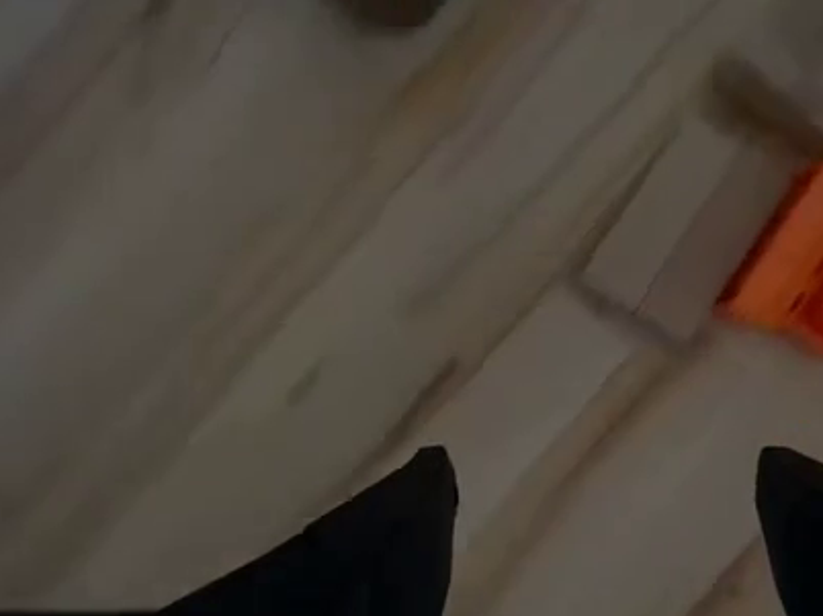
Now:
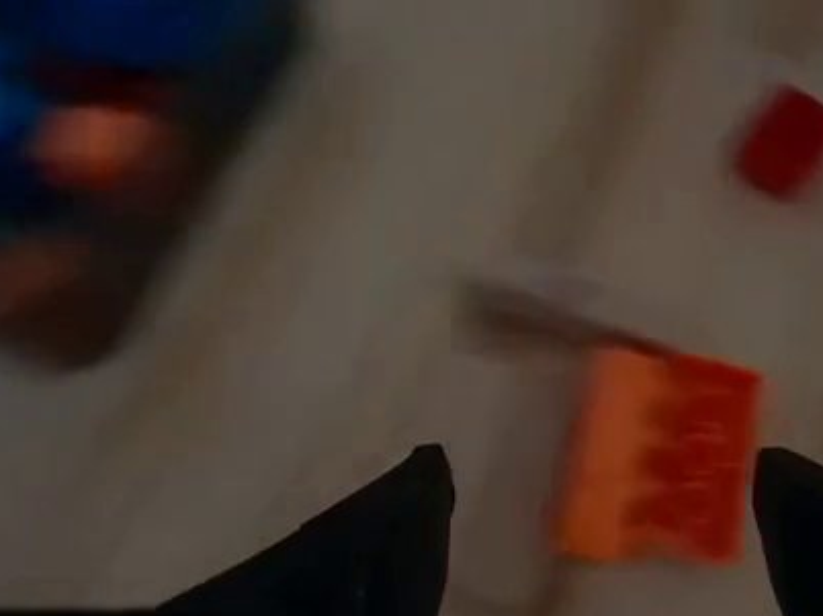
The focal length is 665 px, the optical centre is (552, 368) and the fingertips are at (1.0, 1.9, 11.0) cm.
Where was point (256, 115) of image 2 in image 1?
out of view
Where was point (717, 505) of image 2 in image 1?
out of view
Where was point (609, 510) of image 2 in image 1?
[777, 293]
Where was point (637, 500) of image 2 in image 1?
[800, 292]
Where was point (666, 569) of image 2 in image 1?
[795, 353]
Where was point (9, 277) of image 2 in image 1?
out of view
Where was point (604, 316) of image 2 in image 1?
out of view
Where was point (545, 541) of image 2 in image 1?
[717, 300]
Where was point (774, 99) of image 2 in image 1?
out of view
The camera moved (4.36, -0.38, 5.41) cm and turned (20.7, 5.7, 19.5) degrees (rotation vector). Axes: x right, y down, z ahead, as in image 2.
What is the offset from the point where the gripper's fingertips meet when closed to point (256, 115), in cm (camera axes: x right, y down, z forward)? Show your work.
In image 1: out of view, so can't triangulate
Depth ≈ 25.0 cm
Right of the camera = (x − centre x) × depth ÷ focal length = (256 − 552) × 25.0 ÷ 665 = -11.1 cm
Down from the camera = (y − centre y) × depth ÷ focal length = (115 − 368) × 25.0 ÷ 665 = -9.5 cm
Offset = (right, down, depth) − fingertips = (-11.1, -9.5, 25.0) − (1.0, 1.9, 11.0) = (-12.1, -11.4, 14.0) cm
Is that point where the fingertips would close? no
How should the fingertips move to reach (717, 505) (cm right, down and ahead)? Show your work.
In image 1: out of view, so can't triangulate
Depth ≈ 20.7 cm
Right of the camera = (x − centre x) × depth ÷ focal length = (717 − 552) × 20.7 ÷ 665 = 5.1 cm
Down from the camera = (y − centre y) × depth ÷ focal length = (505 − 368) × 20.7 ÷ 665 = 4.3 cm
Offset = (right, down, depth) − fingertips = (5.1, 4.3, 20.7) − (1.0, 1.9, 11.0) = (4.1, 2.4, 9.7) cm
Is that point where the fingertips would close? no
